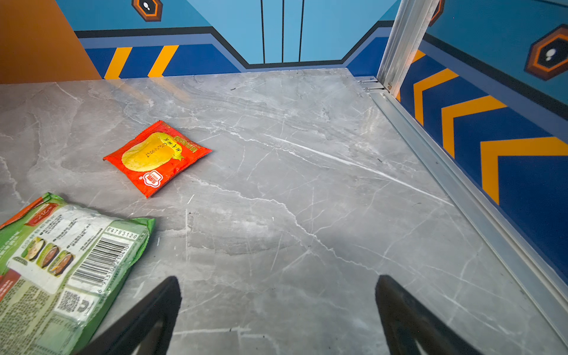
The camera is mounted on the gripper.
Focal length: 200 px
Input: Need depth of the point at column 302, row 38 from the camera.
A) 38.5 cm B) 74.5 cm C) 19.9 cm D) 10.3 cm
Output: A
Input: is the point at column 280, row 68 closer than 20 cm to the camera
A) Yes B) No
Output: B
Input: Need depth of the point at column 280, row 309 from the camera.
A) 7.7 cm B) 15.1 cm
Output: B
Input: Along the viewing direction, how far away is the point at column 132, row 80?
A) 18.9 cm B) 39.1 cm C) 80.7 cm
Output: B
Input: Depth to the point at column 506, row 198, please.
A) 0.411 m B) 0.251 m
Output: B
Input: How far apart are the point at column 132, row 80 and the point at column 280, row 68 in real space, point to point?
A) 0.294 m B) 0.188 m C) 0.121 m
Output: A
